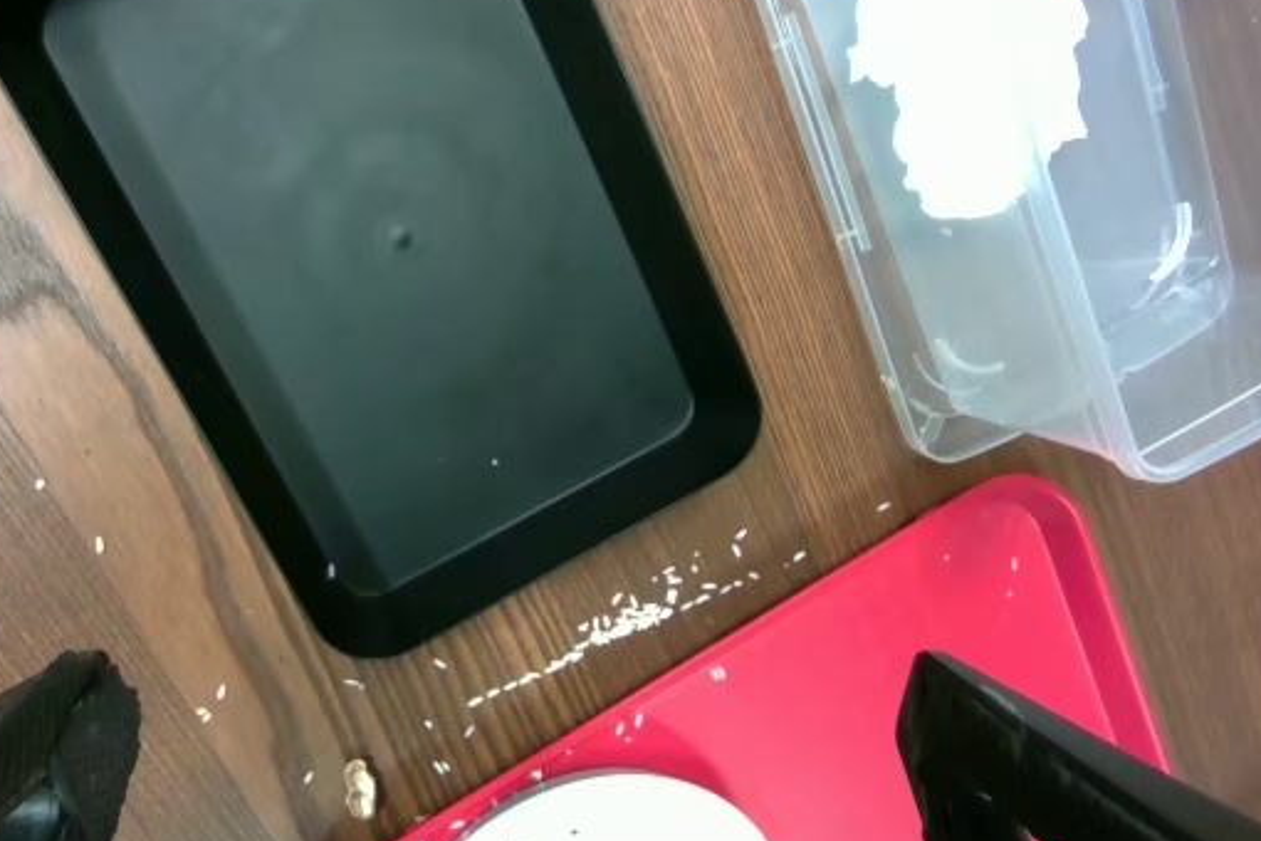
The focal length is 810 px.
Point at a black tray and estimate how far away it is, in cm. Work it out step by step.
Pixel: (344, 134)
Opposite edges: (146, 328), (620, 66)
Span in pixels = √((620 - 146)² + (328 - 66)²) = 542 px
Actual span ≈ 20.8 cm
Distance from the camera = focal length · actual span / span in pixels = 810 · 20.8 / 542 = 31.1 cm
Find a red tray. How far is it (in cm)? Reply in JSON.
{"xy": [767, 725], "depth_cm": 37.5}
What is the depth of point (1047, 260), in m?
0.262
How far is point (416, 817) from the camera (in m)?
0.345
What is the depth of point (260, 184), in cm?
29.8
